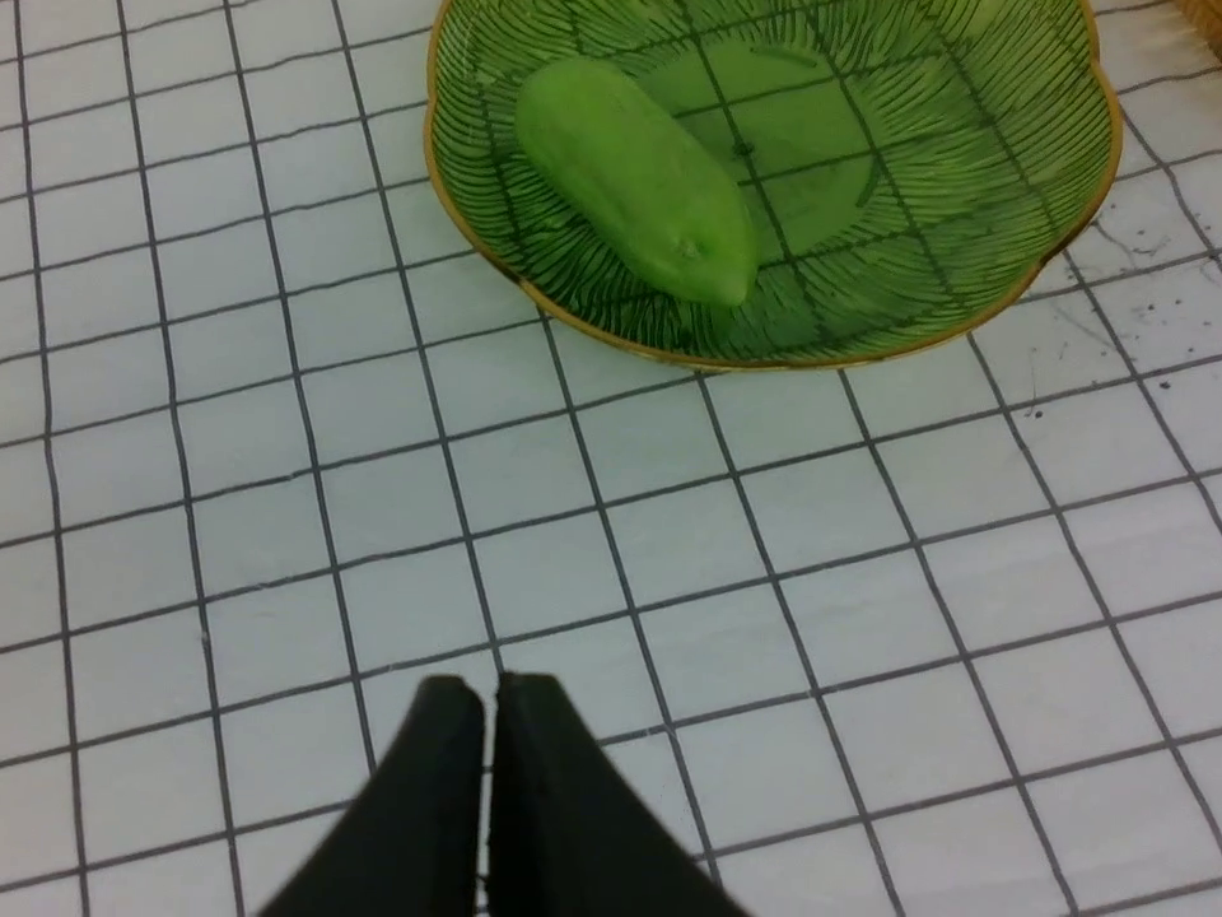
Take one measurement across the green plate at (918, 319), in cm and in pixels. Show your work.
True span ~ 23.1 cm
Edge pixels: (434, 185), (1110, 185)
Span in pixels = 1110 - 434 = 676 px
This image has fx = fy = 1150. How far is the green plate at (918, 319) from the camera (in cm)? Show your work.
Depth = focal length * true span / span in pixels = 1150 * 23.1 / 676 = 39.3 cm
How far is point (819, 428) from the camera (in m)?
0.406
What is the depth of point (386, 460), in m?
0.416
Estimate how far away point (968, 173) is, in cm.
44.2
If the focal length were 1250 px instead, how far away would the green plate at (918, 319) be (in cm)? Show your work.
Depth = focal length * true span / span in pixels = 1250 * 23.1 / 676 = 42.7 cm
